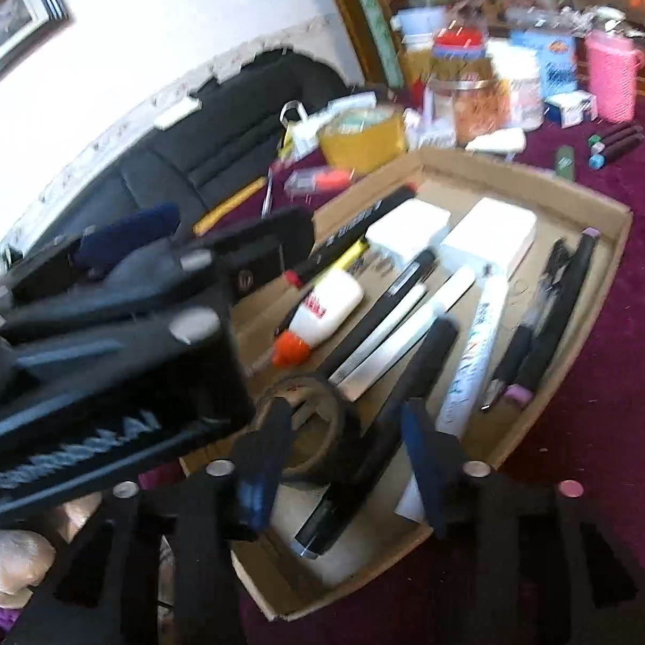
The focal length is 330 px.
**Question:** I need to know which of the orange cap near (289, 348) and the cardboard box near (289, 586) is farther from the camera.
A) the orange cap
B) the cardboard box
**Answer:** A

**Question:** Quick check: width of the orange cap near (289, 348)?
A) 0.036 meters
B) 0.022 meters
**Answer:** B

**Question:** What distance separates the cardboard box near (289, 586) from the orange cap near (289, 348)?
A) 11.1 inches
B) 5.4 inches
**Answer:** B

